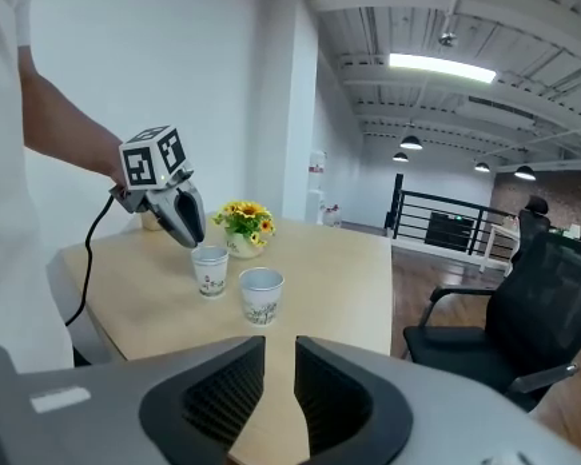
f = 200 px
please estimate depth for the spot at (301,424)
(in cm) 17.9 cm
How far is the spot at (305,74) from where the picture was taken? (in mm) 1353 mm
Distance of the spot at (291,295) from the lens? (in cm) 43.4 cm
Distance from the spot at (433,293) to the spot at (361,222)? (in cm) 475.7 cm
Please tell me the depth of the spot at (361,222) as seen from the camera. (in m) 5.295 m
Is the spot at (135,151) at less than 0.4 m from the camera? yes
